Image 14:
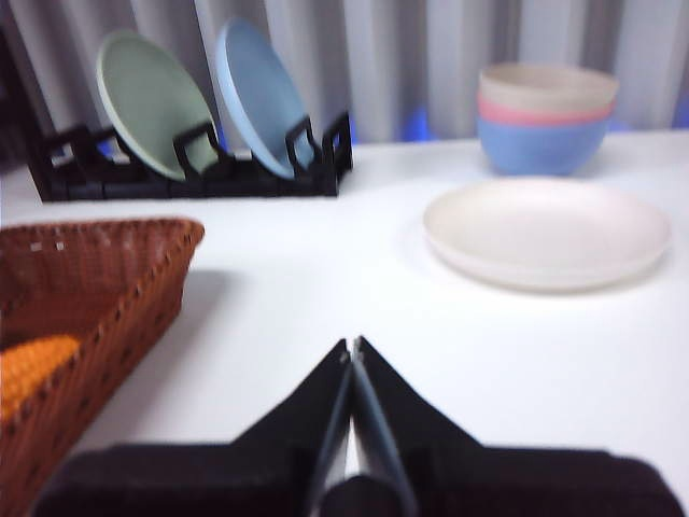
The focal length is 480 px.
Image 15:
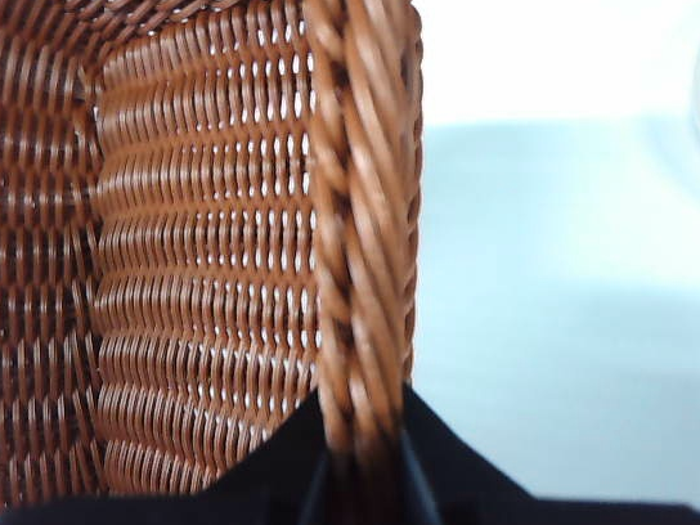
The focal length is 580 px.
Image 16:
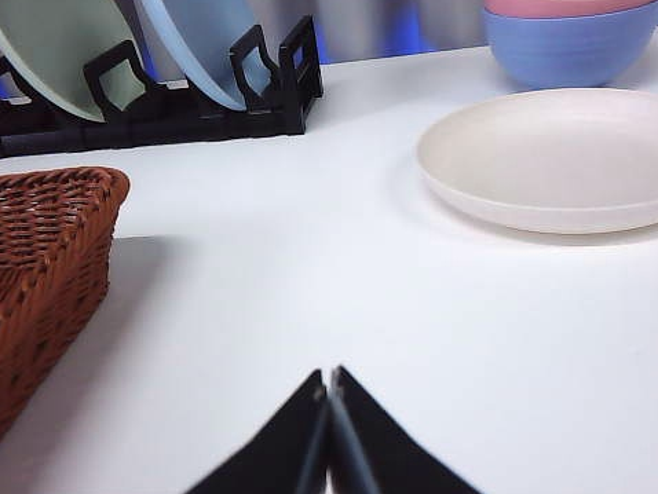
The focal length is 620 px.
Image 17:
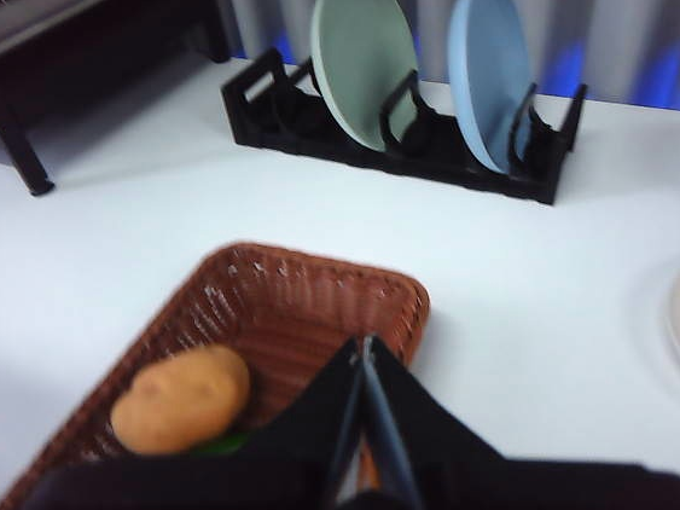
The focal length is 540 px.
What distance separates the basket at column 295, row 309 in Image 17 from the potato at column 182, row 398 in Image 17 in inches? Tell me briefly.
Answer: I get 5.4 inches.
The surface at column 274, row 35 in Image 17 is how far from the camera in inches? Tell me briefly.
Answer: The depth is 34.4 inches.
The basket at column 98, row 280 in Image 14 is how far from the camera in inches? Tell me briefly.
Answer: Roughly 15.9 inches from the viewpoint.
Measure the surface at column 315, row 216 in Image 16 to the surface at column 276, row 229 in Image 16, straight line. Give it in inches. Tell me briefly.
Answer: About 1.2 inches apart.
